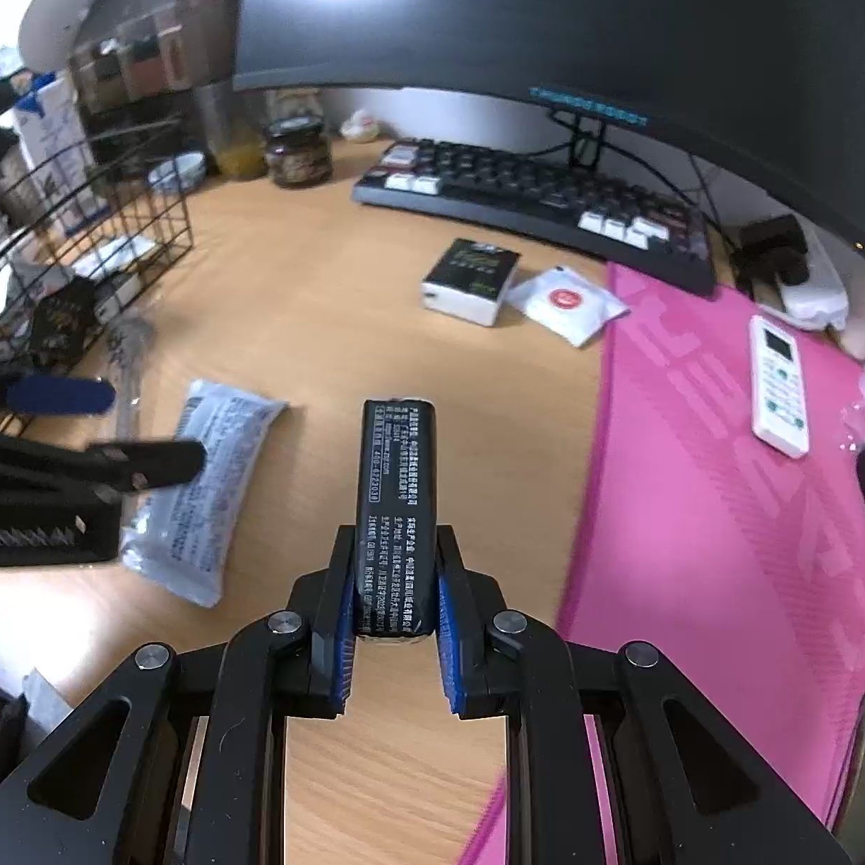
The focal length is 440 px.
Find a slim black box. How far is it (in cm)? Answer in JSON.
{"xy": [396, 510], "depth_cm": 10.1}
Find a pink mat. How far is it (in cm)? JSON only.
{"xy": [738, 503], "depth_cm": 17.7}
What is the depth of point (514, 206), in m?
0.30
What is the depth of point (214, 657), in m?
0.07
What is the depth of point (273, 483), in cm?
20.4
